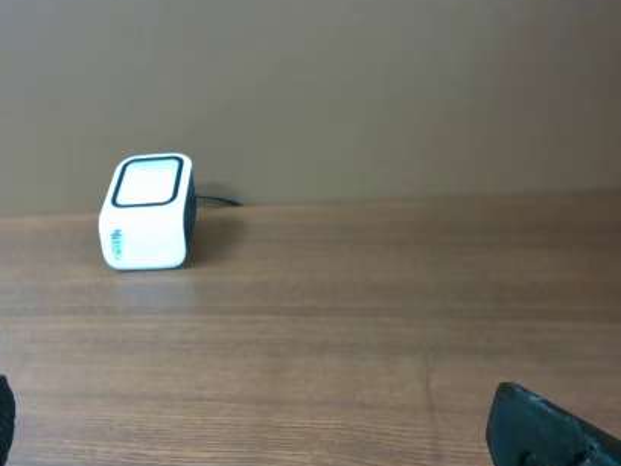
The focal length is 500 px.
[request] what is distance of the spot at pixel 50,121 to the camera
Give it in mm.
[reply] Around 586mm
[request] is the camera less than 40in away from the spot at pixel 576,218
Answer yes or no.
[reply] Yes
